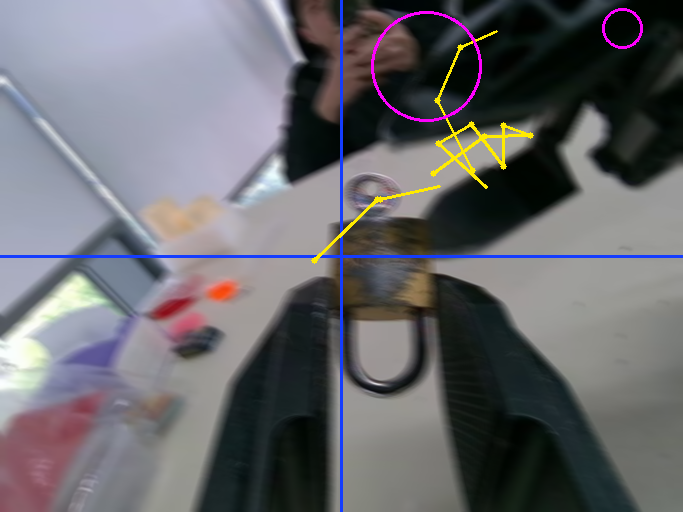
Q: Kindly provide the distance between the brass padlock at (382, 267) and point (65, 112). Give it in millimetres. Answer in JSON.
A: {"estimate_mm": 990}
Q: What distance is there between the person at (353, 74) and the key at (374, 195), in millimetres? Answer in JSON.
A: {"estimate_mm": 676}
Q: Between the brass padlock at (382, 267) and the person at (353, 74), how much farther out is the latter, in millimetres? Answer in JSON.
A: {"estimate_mm": 621}
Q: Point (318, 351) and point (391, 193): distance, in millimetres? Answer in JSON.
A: {"estimate_mm": 58}
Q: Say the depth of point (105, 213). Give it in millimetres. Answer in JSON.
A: {"estimate_mm": 877}
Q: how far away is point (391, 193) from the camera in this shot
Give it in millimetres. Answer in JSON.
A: {"estimate_mm": 114}
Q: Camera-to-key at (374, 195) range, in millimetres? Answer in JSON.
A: {"estimate_mm": 116}
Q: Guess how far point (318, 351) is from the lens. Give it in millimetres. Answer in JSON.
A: {"estimate_mm": 70}
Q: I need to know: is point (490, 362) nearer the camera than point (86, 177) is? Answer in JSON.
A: {"estimate": true}
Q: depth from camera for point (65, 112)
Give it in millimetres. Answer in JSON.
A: {"estimate_mm": 850}
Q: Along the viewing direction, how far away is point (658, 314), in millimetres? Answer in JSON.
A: {"estimate_mm": 213}
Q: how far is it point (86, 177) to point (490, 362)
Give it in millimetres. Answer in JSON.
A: {"estimate_mm": 984}
